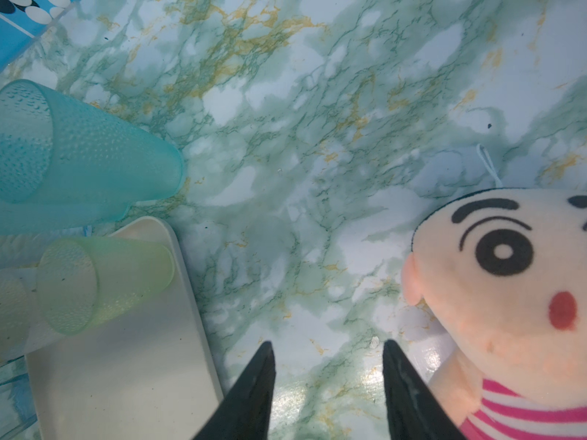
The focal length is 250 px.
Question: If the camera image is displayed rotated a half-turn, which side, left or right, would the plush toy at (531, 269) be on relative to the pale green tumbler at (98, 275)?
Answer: left

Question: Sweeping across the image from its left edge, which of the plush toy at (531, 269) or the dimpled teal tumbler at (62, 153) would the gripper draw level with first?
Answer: the dimpled teal tumbler

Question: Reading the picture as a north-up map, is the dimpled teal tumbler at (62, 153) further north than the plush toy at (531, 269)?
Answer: yes

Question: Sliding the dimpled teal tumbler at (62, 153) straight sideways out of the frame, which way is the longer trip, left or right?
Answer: right

